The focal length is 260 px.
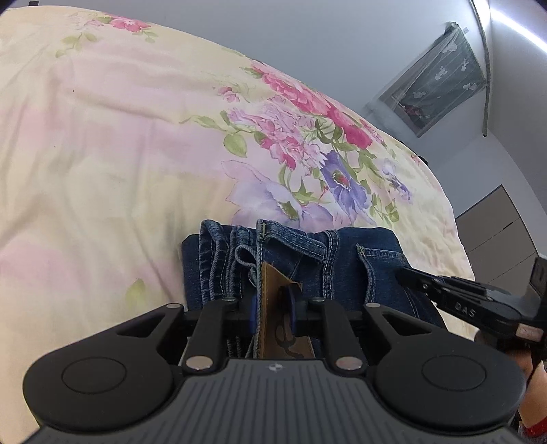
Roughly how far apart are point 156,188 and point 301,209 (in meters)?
0.14

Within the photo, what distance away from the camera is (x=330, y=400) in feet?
0.15

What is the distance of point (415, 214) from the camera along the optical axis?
18.13 inches

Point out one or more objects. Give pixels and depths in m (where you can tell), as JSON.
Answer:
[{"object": "floral bedspread", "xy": [102, 153], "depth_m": 0.154}, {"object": "curtained window", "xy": [441, 79]}, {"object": "grey wardrobe", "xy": [505, 232]}]

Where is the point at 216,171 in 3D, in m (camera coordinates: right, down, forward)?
(-0.050, -0.048, 0.213)

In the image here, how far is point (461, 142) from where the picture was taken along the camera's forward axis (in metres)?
2.44

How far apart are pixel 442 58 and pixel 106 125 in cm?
244.3

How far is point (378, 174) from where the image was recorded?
0.42 metres

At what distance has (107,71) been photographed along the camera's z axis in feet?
0.61

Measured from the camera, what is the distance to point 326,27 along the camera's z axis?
1.22 m

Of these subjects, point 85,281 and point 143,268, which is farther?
point 143,268

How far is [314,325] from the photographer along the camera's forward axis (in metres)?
0.10

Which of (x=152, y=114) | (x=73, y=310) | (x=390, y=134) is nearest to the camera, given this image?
(x=73, y=310)

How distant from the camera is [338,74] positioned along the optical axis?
5.118 feet

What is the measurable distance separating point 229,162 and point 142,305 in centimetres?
14.8

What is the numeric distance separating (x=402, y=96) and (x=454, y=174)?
147.8 cm

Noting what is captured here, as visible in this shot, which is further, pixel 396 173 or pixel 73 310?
pixel 396 173

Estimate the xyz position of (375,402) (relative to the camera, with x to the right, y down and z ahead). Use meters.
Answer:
(0.023, 0.040, 0.044)
